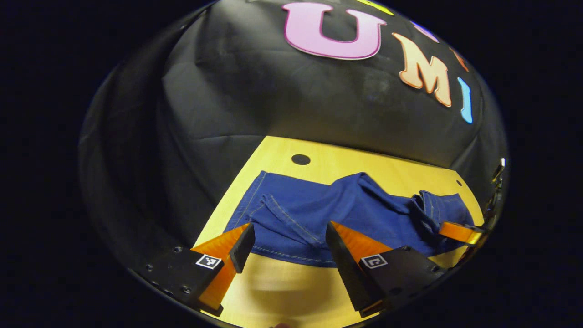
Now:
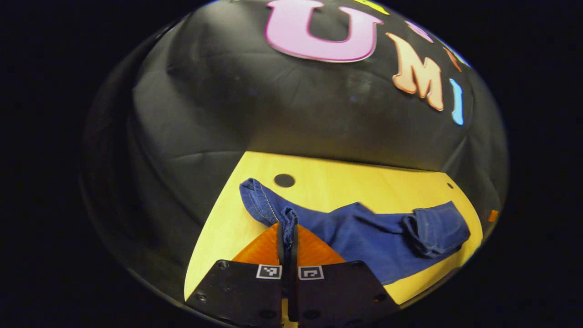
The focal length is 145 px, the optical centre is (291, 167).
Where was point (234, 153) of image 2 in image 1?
[255, 137]
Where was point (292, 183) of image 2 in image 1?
[307, 162]
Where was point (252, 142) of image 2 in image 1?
[272, 128]
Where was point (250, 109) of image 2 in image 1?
[273, 99]
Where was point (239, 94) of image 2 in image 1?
[263, 85]
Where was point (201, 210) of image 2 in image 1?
[217, 188]
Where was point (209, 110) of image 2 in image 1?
[235, 99]
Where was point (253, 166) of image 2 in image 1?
[272, 149]
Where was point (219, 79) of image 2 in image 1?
[245, 72]
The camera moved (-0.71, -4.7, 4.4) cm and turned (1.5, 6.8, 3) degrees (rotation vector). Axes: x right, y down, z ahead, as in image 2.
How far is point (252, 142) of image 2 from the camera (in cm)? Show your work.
In image 1: (272, 128)
Lens distortion: too large to triangulate
Estimated depth ≈ 43.3 cm
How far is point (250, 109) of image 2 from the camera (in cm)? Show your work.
In image 1: (273, 99)
Lens distortion: too large to triangulate
Estimated depth ≈ 35.2 cm
